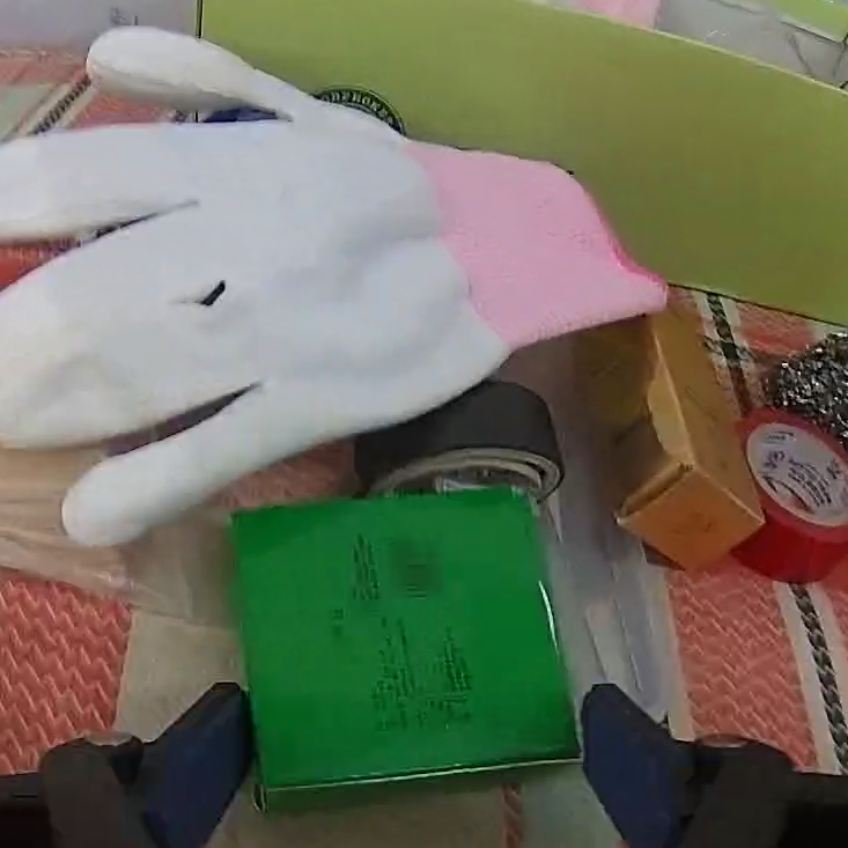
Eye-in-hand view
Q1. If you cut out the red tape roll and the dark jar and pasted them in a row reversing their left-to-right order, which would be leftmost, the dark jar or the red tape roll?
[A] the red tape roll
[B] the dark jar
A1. A

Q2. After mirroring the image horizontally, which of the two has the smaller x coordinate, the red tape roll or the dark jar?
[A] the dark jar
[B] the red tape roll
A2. B

